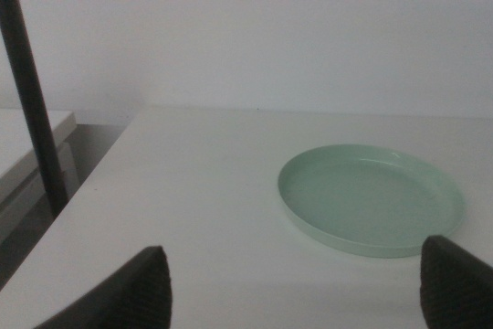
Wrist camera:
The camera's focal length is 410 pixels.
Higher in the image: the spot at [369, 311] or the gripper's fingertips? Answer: In the image, the gripper's fingertips appear higher than the spot at [369, 311].
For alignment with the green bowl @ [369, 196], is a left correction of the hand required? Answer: no
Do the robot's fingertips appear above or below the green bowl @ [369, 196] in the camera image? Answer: The robot's fingertips appear below the green bowl @ [369, 196] in the camera image.
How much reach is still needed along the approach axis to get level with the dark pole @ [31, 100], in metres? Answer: 0.264 metres from the fingertips.
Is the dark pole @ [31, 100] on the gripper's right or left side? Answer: I'd say left.
